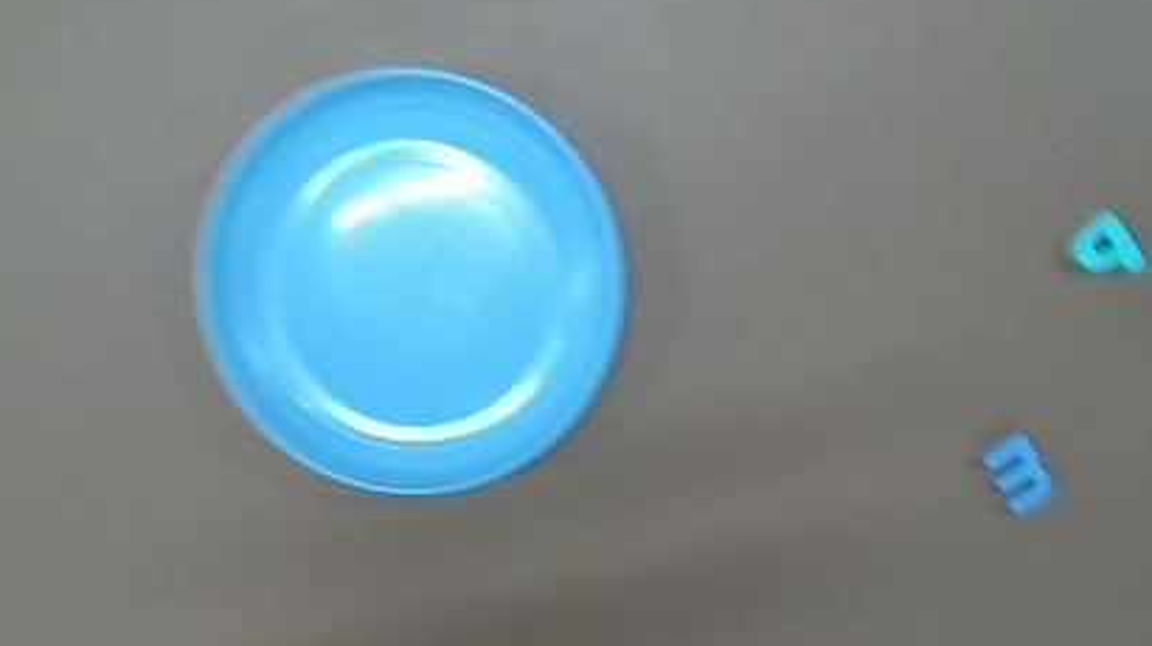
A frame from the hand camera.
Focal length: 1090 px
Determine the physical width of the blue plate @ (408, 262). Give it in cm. 19.9 centimeters.
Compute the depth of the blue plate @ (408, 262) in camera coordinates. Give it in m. 0.524 meters.
